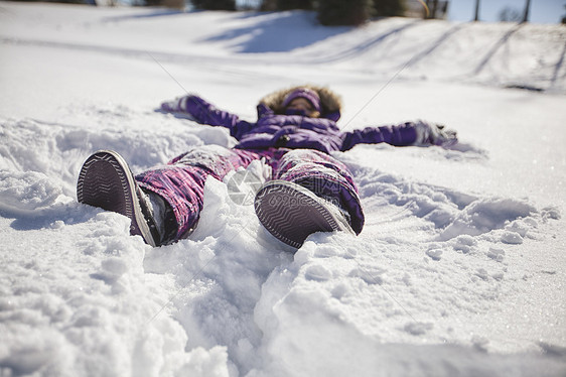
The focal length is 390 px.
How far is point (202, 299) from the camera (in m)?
0.738
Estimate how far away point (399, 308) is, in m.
0.651
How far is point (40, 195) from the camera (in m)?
0.820
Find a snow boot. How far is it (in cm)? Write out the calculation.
Position in the image: (297, 213)
Endpoints: (254, 202), (354, 232)
Size in the image = √((354 - 254)² + (232 - 202)²) = 104 px
Actual size ≈ 21.6 cm
Distance from the camera = focal length × actual size / size in the image = 390 × 21.6 / 104 = 81.0 cm
